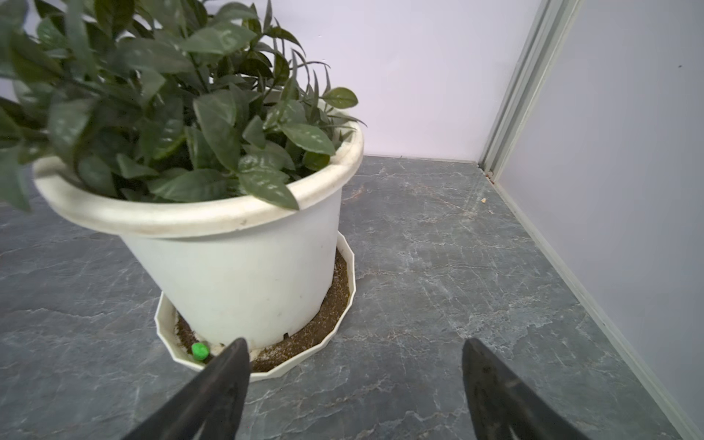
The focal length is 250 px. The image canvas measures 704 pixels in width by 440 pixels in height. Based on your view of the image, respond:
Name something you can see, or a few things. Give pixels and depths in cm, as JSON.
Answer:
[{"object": "small green ball", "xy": [200, 350], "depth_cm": 18.2}, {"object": "saucer", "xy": [168, 335], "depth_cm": 18.3}]

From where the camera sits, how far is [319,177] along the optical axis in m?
0.118

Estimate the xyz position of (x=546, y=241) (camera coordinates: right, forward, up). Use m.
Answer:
(0.275, 0.350, -0.037)

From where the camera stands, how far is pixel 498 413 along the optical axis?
0.256ft

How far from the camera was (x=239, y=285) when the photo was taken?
13.3cm

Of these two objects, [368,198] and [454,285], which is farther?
[368,198]

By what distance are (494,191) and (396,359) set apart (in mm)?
320

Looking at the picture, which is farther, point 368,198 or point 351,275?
point 368,198

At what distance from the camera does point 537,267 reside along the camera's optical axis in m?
0.286

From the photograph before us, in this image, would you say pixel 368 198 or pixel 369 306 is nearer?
pixel 369 306

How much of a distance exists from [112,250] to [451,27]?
0.516 meters

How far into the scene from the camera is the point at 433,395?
181 millimetres

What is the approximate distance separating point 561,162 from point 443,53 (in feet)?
0.775

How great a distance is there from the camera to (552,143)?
1.235 ft

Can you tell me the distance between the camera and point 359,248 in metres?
0.285

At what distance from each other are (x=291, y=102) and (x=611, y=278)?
37.3cm

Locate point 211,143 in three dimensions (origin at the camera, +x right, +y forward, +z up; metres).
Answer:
(-0.057, 0.098, 0.026)

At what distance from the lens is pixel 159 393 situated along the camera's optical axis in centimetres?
17.0
